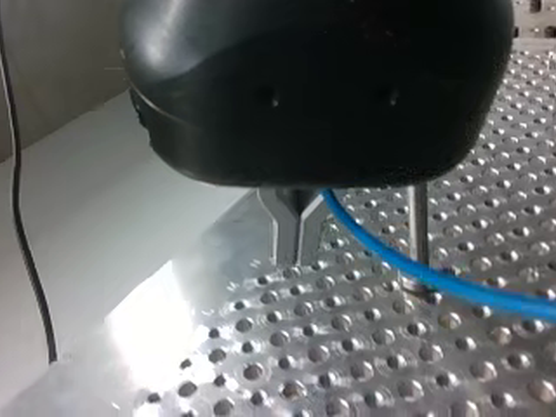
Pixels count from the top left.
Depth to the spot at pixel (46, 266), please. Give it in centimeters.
157.3 centimeters.
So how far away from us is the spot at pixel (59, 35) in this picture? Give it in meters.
2.452 meters.
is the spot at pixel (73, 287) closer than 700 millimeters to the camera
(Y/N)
N.
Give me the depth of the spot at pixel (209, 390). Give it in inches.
8.6 inches.
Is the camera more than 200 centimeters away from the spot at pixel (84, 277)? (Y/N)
N.
